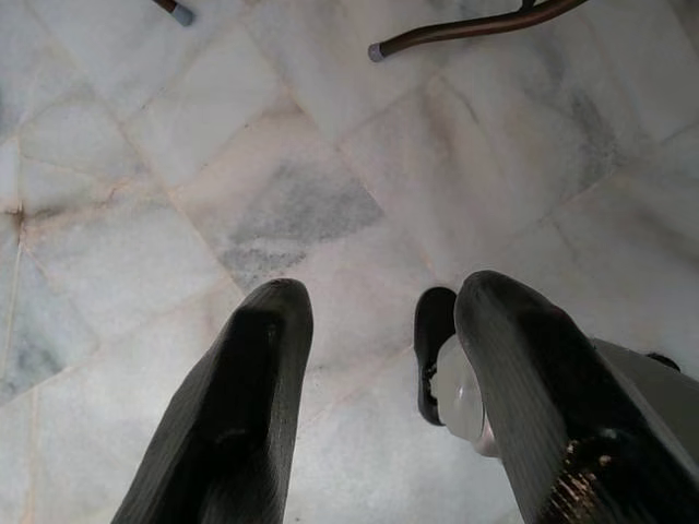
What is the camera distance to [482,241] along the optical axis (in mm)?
672

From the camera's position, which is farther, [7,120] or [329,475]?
[7,120]

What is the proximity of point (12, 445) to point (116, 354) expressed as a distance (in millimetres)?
218

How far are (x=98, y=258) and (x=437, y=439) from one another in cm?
59.9

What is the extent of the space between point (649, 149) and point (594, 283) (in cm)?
22.5

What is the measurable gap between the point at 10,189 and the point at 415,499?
2.670 feet

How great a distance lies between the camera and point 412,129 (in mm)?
694

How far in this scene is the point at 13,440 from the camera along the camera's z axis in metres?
0.698

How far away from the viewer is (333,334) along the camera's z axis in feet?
2.206

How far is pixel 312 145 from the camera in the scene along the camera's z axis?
2.297 ft

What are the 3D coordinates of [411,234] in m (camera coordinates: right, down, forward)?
(0.087, -0.043, 0.679)

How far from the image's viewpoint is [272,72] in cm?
71.5

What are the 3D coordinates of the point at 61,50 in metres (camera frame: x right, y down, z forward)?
(-0.497, -0.360, 0.749)

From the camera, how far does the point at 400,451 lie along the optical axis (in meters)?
0.652

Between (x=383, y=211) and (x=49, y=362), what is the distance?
1.911ft

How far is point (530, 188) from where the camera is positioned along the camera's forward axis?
0.676m

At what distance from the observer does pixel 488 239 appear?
672 millimetres

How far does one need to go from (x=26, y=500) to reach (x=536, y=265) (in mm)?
863

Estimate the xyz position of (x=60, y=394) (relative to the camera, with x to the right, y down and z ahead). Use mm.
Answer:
(-464, 209, 698)
